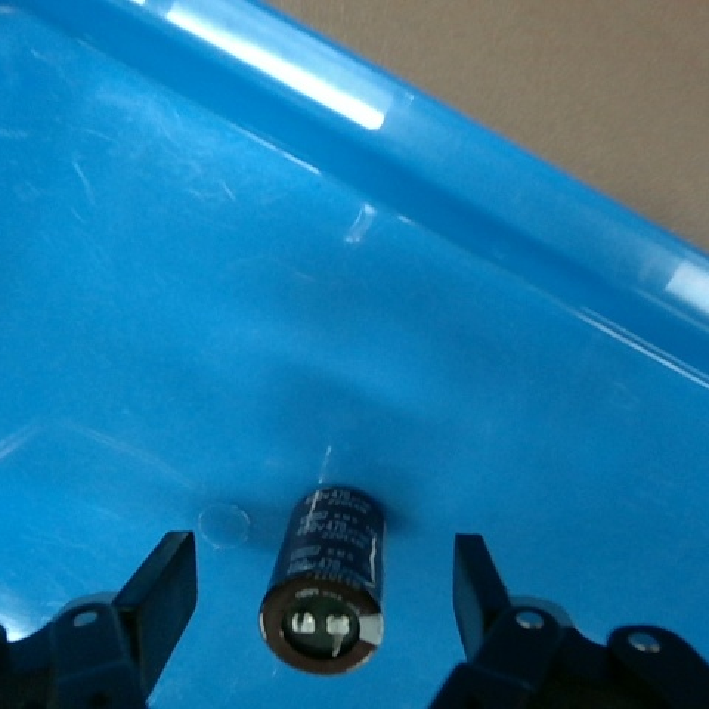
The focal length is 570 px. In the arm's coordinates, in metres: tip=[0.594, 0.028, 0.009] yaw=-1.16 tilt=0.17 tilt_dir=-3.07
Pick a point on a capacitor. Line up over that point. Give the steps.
Capacitor: pixel (325, 579)
Going straight down, the gripper lands at: (323, 577)
Gap right in the picture ≈ 0.004 m
Gap up in the picture ≈ 0.018 m
Picture right, in the arm's axes = (cos(yaw), sin(yaw)) = (cos(-1.16), sin(-1.16)) = (0.399, -0.917)
Picture up, in the arm's axes = (-sin(yaw), cos(yaw)) = (0.917, 0.399)
Move = gap right · picture right + gap up · picture up = 0.004 · (0.399, -0.917) + 0.018 · (0.917, 0.399) = (0.018, 0.004) m
Target = tip + move = (0.594, 0.028) + (0.018, 0.004) = (0.612, 0.032) m
Distance to move = √(0.018² + 0.004²) = 0.018 m
Lined up before the move (within 0.02 m)? 0.018 < 0.02, so yes
